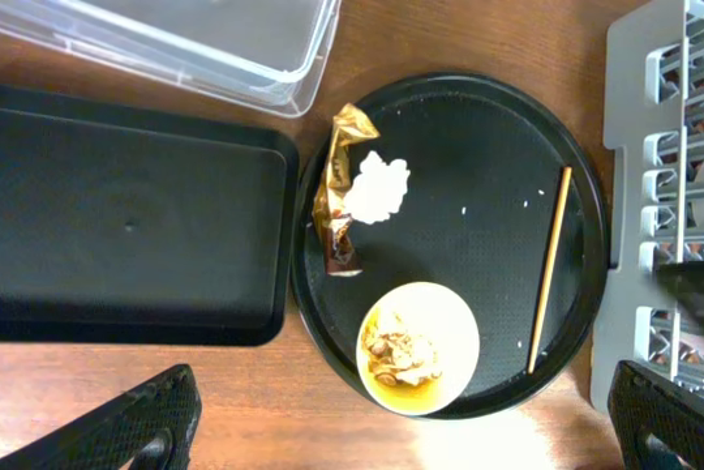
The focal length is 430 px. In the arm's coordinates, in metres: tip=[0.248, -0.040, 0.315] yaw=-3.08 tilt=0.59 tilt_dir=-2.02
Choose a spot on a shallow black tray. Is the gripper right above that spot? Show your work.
Shallow black tray: at (133, 223)
Going straight down, the gripper lands at: (300, 289)
Gap right in the picture ≈ -0.143 m
Gap up in the picture ≈ 0.057 m
Picture right, in the arm's axes = (cos(yaw), sin(yaw)) = (cos(-3.08), sin(-3.08)) = (-0.998, -0.062)
Picture up, in the arm's axes = (-sin(yaw), cos(yaw)) = (0.062, -0.998)
Move = gap right × picture right + gap up × picture up = -0.143 × (-0.998, -0.062) + 0.057 × (0.062, -0.998) = (0.146, -0.048) m
Goal = tip + move = (0.248, -0.040) + (0.146, -0.048) = (0.394, -0.088) m
Distance to move = √(0.146² + (-0.048)²) = 0.154 m
Lined up (within 0.02 m)? 0.154 ≥ 0.02, so no
